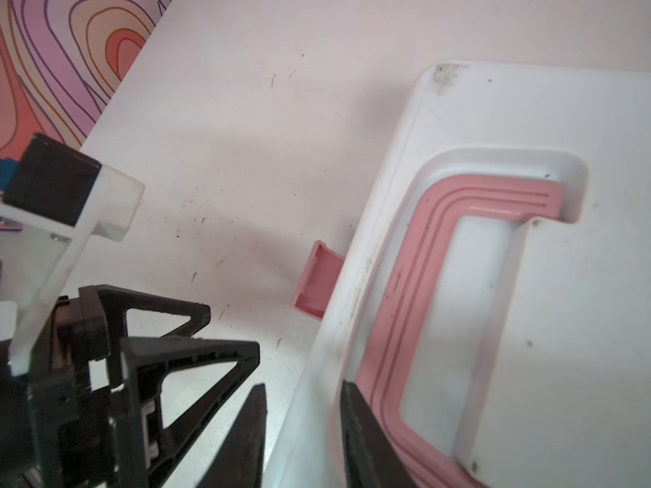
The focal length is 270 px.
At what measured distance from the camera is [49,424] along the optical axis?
90 mm

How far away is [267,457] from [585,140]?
273 millimetres

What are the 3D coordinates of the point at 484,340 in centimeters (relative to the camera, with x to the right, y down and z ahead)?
(6.4, 3.7, 11.9)

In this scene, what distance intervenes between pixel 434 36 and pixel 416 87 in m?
0.24

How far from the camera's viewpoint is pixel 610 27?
284 millimetres

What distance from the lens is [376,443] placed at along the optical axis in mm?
68

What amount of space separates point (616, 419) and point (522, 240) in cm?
5.9

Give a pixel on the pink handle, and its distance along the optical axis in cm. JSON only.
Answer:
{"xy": [400, 295], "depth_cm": 13.1}

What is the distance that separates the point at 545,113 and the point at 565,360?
9.6 centimetres

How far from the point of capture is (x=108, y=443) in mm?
117

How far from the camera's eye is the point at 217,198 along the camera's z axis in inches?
12.52

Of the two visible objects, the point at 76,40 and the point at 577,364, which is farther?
the point at 76,40

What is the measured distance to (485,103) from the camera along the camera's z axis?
13.7cm

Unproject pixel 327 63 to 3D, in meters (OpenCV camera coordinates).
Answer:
(0.000, -0.217, 0.350)

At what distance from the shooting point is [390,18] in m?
0.35

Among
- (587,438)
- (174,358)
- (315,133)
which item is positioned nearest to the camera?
(587,438)

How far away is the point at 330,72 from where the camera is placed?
0.34m

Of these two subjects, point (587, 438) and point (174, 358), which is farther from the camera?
point (174, 358)
